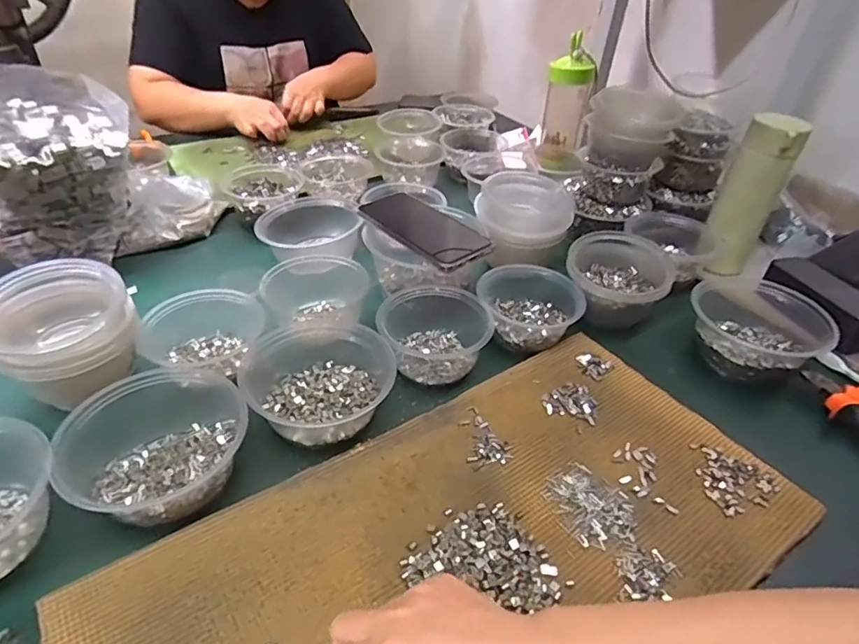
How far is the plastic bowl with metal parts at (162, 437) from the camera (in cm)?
43.1
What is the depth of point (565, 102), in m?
0.859
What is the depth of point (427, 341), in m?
0.532
